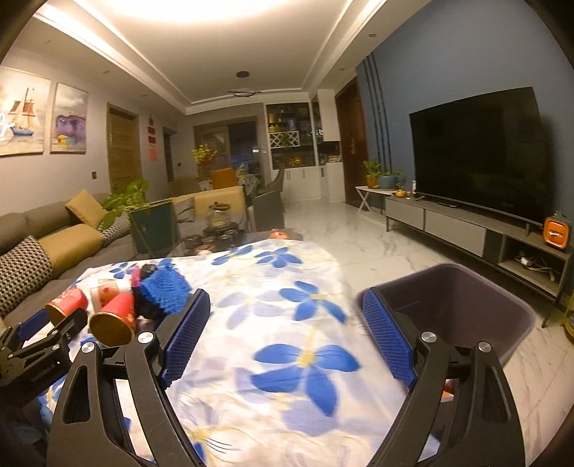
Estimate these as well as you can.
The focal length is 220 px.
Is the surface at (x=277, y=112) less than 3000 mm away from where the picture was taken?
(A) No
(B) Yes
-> A
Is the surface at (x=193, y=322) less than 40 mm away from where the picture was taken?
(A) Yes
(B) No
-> B
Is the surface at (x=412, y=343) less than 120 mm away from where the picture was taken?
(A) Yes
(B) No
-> A
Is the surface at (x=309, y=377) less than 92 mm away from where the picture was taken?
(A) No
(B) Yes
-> A
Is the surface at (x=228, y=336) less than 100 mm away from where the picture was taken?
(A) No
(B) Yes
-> A
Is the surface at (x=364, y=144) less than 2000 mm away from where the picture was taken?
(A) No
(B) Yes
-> A
